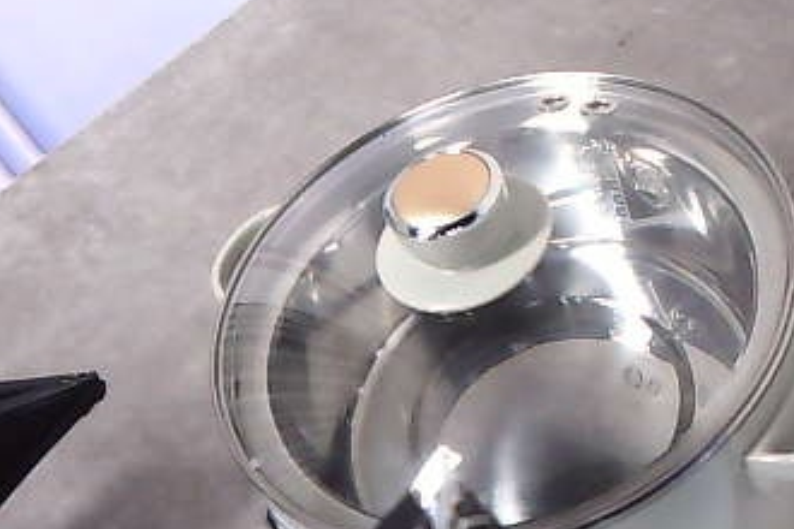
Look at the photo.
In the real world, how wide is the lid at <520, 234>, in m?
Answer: 0.228 m
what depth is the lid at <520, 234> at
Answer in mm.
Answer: 385 mm
